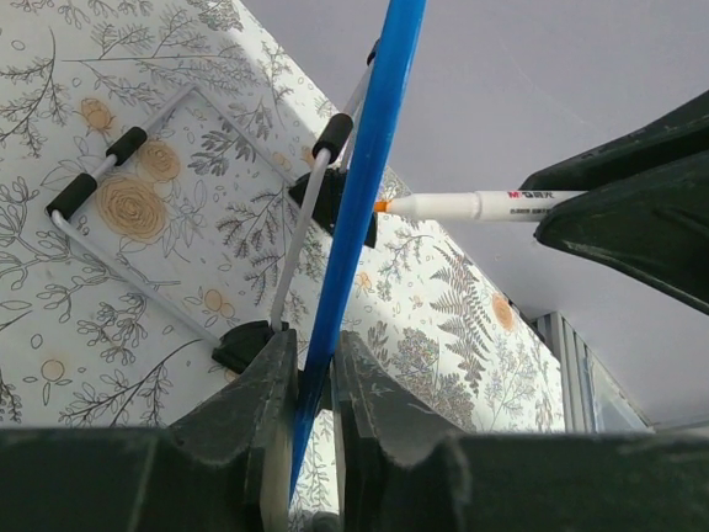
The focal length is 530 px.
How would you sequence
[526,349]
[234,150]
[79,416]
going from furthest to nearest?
[526,349], [234,150], [79,416]

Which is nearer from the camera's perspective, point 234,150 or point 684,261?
point 684,261

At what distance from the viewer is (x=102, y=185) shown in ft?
0.86

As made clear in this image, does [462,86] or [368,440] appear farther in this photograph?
[462,86]

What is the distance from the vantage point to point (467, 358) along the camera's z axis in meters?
0.47

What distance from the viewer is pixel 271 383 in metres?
0.10

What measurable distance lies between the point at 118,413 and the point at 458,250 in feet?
1.30

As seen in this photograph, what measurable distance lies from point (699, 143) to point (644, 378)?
68.7cm

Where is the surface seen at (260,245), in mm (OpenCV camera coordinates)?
(-59, -13, 330)

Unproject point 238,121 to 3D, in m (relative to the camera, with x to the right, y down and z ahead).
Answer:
(-0.081, -0.100, 0.364)

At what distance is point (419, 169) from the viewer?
590mm

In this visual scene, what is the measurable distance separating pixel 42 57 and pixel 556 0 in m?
0.41

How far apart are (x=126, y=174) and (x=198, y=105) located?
0.284 ft

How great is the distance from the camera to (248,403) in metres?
0.09

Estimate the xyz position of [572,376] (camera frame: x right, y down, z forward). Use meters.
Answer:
(0.261, 0.133, 0.645)

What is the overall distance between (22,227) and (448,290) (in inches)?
14.20

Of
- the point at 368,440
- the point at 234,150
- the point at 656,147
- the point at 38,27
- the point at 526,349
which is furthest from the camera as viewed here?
the point at 526,349

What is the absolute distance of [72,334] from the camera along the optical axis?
8.76 inches

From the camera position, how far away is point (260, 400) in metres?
0.09

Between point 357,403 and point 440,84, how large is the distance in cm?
49.1

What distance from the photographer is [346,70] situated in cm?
46.7

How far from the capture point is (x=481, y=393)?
0.47m

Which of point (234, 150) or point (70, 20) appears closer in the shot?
point (70, 20)
